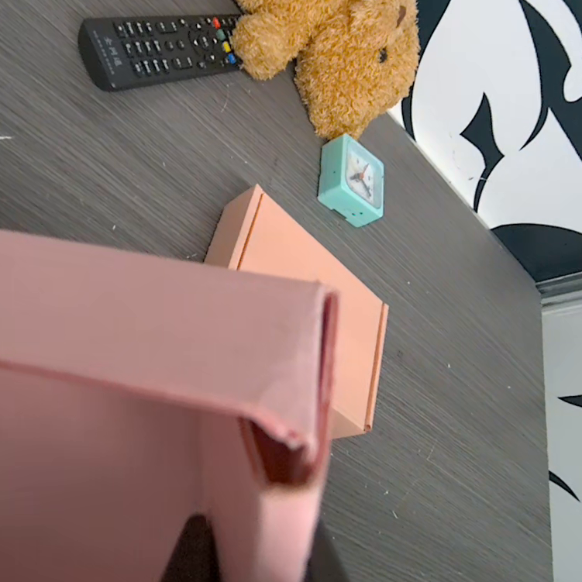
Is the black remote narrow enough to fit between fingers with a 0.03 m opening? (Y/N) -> N
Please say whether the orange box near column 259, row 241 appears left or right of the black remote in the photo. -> right
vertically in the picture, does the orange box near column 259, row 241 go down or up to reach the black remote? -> up
